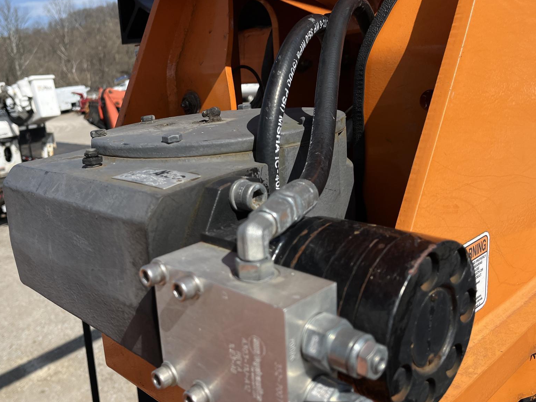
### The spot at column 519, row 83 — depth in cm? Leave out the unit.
76.6

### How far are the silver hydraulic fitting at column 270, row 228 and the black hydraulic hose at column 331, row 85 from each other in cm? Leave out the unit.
27.2

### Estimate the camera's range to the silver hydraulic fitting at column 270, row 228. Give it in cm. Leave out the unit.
53.3

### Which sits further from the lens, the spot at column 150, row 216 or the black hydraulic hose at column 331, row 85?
black hydraulic hose at column 331, row 85

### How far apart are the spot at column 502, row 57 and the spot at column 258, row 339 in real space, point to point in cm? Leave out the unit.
45.2

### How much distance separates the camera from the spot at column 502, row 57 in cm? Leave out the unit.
73.6

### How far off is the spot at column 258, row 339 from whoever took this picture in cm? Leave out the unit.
50.0

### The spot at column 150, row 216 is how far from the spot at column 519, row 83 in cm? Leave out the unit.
46.2

